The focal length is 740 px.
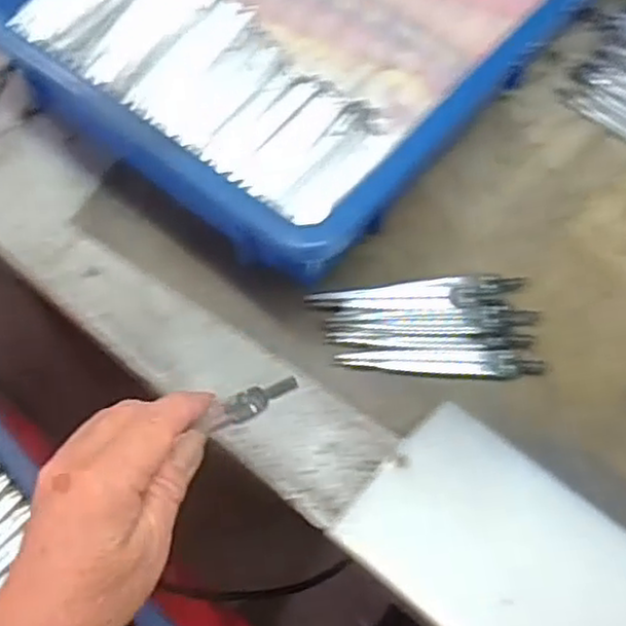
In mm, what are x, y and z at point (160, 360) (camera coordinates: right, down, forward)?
(-85, 26, 410)

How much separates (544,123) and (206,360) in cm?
27.1

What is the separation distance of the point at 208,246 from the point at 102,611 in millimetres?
220

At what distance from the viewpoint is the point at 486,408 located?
15.40 inches

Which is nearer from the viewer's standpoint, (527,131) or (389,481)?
(389,481)

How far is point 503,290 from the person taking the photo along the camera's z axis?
42.4 centimetres

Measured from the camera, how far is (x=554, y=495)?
363 mm

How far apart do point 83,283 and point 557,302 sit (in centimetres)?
27.2

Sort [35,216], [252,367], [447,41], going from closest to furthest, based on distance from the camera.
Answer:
[252,367], [35,216], [447,41]

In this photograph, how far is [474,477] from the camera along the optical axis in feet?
1.214

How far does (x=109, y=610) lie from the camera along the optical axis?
290 millimetres

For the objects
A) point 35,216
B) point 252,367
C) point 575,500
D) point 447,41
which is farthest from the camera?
point 447,41

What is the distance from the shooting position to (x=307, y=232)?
0.363 m

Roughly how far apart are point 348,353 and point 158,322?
10.9 cm

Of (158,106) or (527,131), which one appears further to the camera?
(527,131)

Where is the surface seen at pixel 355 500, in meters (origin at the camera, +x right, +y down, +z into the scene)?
(0.021, 0.093, 0.369)

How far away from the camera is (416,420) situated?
39.4 cm

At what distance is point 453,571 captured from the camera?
0.354m

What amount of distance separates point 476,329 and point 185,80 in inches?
8.62

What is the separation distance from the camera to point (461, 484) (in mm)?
369

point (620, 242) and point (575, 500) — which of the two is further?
point (620, 242)

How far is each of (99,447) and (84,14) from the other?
0.278 metres

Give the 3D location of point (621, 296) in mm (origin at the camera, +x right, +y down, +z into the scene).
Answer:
(175, -9, 430)
